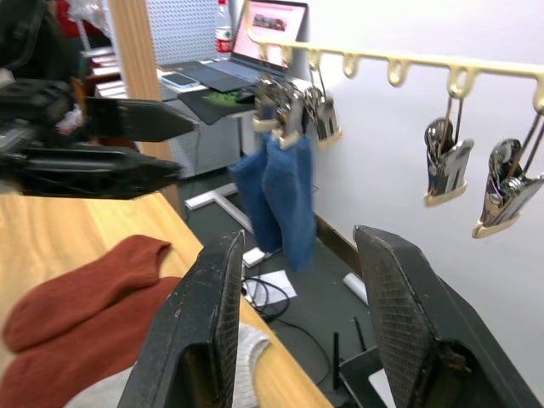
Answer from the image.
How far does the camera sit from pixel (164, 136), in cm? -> Approximately 23.0 centimeters
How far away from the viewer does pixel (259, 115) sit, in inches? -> Approximately 10.4 inches
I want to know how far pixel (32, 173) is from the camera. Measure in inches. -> Approximately 5.8 inches
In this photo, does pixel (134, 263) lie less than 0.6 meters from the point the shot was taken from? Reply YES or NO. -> YES
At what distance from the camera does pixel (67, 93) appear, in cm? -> Approximately 18.6 centimeters
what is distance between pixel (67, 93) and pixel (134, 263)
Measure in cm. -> Approximately 23.9 centimeters
